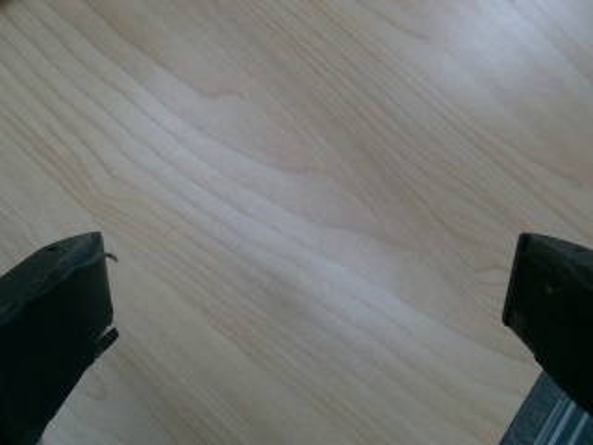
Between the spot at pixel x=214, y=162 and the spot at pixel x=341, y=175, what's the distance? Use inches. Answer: approx. 2.3 inches
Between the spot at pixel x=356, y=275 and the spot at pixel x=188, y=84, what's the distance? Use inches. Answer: approx. 4.5 inches
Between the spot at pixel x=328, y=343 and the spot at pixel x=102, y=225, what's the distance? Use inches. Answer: approx. 4.2 inches
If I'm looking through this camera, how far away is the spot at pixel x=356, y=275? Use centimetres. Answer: approx. 18.3 centimetres
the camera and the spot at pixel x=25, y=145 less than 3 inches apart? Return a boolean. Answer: false
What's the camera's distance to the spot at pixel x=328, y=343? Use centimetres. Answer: approx. 17.5 centimetres
